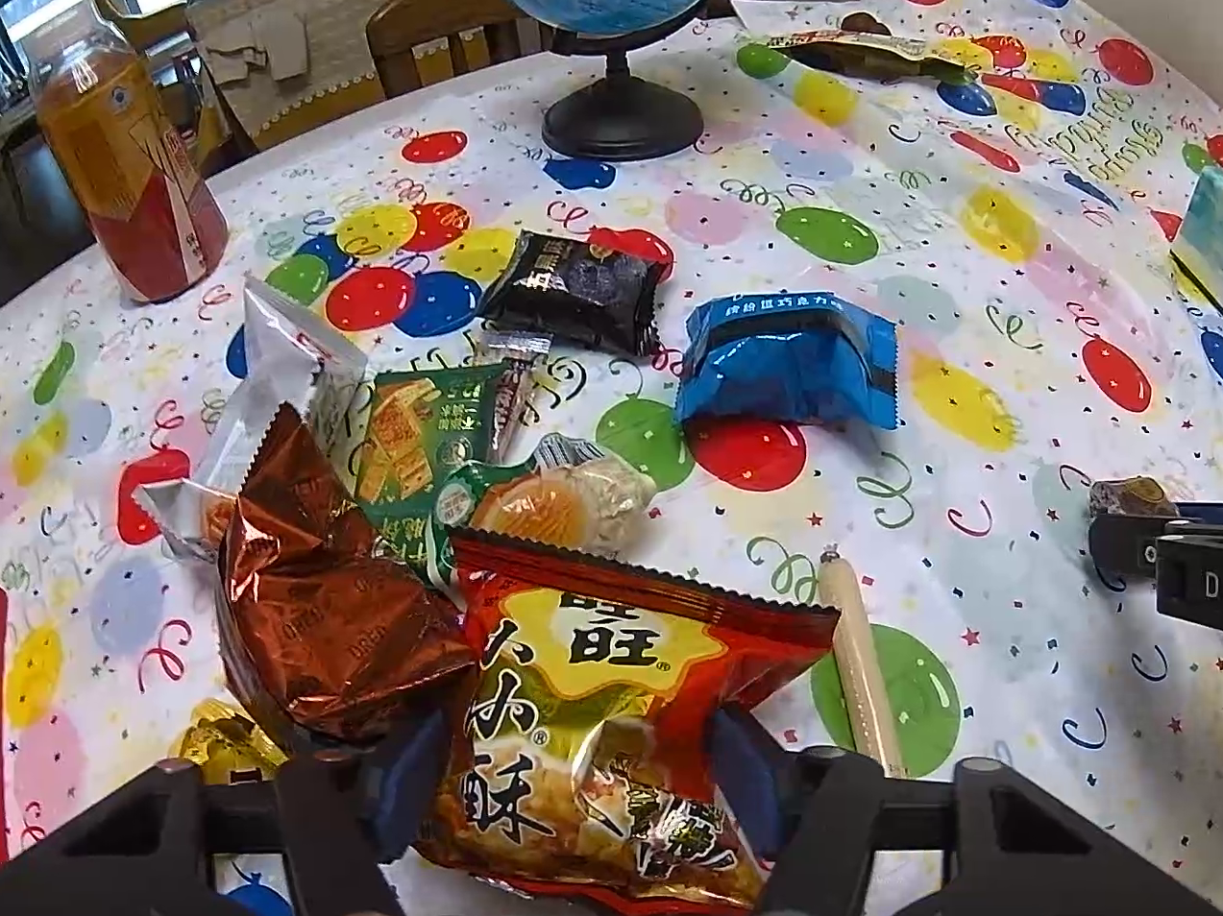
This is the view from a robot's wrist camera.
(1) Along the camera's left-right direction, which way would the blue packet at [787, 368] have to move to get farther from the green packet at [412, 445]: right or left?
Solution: right
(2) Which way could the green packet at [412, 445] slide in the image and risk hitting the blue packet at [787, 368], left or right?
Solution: right
